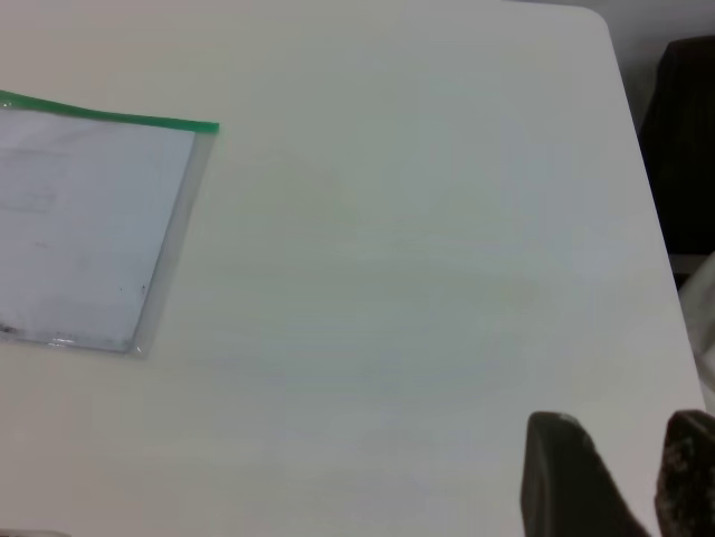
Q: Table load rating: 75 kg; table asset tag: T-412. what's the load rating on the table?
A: 75 kg
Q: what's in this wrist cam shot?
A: A mostly bare white tabletop with a clear sleeve with a green edge lying at the left and dark gripper fingers at the lower right.
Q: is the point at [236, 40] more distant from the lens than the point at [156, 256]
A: yes
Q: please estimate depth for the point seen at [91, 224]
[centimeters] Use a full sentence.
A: Looking through the camera, the point seen at [91, 224] is about 55.5 cm away.
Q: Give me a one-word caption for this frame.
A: Tabletop
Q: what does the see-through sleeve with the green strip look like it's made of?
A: Clear plastic
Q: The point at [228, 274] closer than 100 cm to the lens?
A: yes
